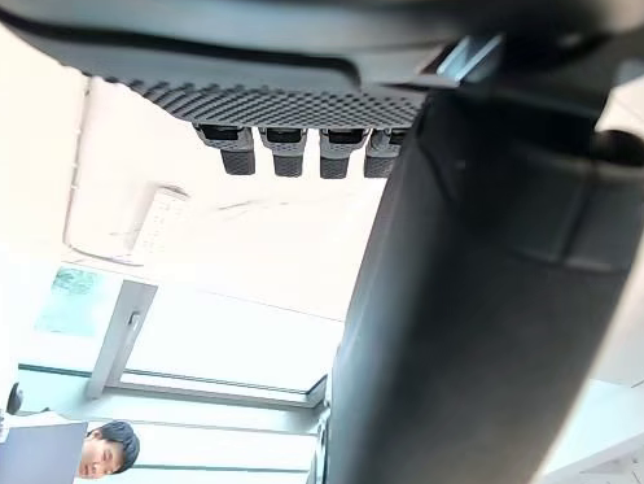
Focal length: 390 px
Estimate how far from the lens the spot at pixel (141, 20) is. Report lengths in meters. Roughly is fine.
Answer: Looks like 0.04 m.
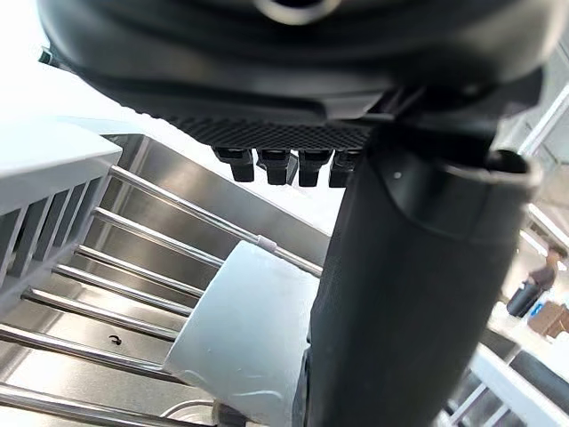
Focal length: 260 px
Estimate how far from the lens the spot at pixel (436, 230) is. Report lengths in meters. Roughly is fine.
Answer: Looks like 0.04 m.
